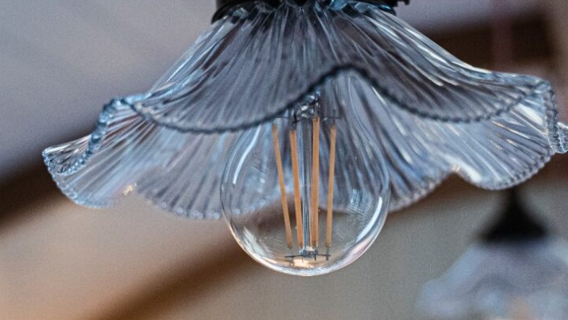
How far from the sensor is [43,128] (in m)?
3.55

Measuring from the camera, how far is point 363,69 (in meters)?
0.82

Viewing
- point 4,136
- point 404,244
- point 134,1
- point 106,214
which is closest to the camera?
point 134,1

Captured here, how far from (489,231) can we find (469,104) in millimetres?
1867

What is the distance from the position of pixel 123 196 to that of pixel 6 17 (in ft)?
5.99

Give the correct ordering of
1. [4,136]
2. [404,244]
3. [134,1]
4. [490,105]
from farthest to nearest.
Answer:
[404,244] > [4,136] > [134,1] > [490,105]

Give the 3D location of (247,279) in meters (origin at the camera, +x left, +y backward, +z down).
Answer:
(0.21, -5.89, 0.68)

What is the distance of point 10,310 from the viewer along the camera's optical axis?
510 centimetres

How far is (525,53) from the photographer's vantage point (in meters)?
3.54

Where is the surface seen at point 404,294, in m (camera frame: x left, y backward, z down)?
(-0.65, -5.62, 0.73)

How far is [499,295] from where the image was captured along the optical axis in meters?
2.58

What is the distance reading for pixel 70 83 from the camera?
10.7ft

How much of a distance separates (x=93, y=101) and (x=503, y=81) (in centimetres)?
275

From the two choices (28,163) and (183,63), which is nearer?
(183,63)

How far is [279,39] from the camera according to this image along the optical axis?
91 cm

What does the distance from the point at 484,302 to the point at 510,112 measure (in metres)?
1.70

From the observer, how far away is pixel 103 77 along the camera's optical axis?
3.31 m

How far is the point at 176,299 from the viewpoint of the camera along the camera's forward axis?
596cm

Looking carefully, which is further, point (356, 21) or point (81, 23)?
point (81, 23)

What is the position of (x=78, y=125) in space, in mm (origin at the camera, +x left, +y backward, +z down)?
(716, -3633, -119)

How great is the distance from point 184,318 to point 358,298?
103cm

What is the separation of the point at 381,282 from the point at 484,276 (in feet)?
10.2

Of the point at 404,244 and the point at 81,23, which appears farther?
the point at 404,244
